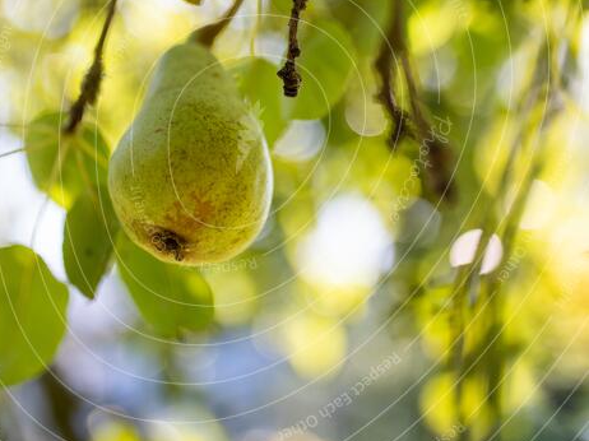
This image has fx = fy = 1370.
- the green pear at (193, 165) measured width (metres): 0.057
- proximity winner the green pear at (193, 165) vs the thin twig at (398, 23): green pear
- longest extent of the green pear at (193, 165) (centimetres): 8.0
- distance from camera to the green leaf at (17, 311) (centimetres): 55.6
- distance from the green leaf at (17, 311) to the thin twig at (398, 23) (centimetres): 20.1
